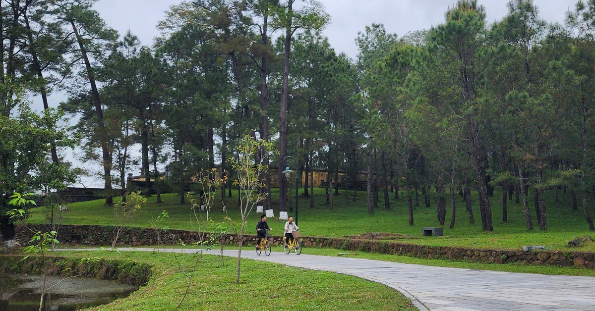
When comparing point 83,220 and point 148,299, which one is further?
point 83,220

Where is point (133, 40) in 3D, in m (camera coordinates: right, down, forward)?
(-12.83, -9.03, 40.97)

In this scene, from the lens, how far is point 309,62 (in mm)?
43781

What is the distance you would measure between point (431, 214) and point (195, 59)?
21949 mm

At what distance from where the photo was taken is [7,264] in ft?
75.6

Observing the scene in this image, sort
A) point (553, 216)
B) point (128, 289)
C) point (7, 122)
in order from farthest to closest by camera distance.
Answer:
point (553, 216)
point (7, 122)
point (128, 289)

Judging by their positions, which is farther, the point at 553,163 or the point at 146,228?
the point at 553,163

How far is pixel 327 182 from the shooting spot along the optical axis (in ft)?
162

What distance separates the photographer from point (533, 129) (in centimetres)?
2781

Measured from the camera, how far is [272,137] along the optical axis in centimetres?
5459

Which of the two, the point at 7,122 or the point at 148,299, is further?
the point at 7,122

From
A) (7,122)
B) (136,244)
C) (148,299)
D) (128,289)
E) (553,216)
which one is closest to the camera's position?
(148,299)

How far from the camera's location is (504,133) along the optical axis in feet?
106

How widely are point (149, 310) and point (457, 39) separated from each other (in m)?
22.8

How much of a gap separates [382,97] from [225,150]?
12989 millimetres

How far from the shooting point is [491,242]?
18781mm

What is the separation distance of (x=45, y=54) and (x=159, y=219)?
19.2 metres

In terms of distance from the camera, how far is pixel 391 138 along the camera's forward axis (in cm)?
3372

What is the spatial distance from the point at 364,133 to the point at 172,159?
17.4 metres

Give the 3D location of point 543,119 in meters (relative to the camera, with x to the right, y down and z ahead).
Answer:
(12.94, -1.89, 27.56)

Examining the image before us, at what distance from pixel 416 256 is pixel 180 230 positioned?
1402 cm

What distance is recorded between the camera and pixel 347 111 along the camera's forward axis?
151ft

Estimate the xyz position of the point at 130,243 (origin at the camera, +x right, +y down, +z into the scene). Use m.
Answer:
(-9.54, 5.06, 29.91)
